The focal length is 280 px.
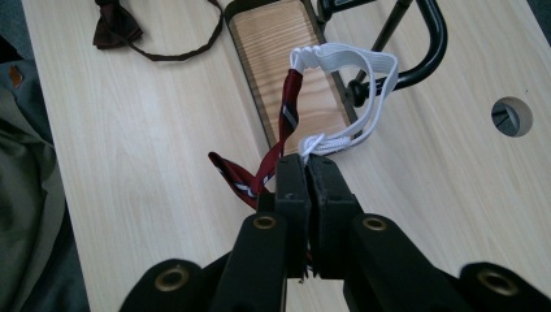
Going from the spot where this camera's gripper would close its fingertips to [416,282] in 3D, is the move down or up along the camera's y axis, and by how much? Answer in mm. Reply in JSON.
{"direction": "down", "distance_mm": 17}

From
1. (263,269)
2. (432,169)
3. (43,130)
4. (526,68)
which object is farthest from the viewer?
(43,130)

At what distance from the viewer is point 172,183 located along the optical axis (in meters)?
0.313

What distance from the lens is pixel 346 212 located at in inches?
2.92

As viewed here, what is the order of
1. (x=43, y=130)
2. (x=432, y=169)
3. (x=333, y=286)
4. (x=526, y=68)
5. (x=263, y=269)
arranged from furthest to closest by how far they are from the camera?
1. (x=43, y=130)
2. (x=526, y=68)
3. (x=432, y=169)
4. (x=333, y=286)
5. (x=263, y=269)

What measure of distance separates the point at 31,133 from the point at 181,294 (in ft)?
1.433

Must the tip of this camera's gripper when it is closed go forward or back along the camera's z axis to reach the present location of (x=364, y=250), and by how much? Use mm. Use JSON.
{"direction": "back", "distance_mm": 50}

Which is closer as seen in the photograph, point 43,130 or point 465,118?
point 465,118

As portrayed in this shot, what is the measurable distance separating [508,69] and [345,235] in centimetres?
39.8

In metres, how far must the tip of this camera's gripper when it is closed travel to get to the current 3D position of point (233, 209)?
0.212

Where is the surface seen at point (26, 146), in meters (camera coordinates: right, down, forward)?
(-0.334, -0.013, 0.377)

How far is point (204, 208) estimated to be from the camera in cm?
31.0

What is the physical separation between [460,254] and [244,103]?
11.57 inches

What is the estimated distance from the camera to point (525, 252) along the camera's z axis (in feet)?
1.018

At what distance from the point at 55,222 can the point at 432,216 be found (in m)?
0.463

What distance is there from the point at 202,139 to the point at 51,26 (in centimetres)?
23.1

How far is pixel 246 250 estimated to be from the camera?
0.060m

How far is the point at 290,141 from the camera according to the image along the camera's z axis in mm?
316

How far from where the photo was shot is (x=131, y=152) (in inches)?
12.47

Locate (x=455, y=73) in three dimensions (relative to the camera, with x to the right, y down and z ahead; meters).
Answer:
(0.218, -0.100, 0.340)

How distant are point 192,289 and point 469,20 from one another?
0.440 meters

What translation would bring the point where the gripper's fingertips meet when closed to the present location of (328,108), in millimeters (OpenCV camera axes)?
(52, -61, 211)

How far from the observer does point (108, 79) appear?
0.328 m

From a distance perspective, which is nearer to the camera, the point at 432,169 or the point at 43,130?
the point at 432,169

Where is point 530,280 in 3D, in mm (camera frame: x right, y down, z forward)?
(278, 135, 306)

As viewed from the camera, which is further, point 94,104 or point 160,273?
point 94,104

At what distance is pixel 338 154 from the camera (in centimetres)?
32.4
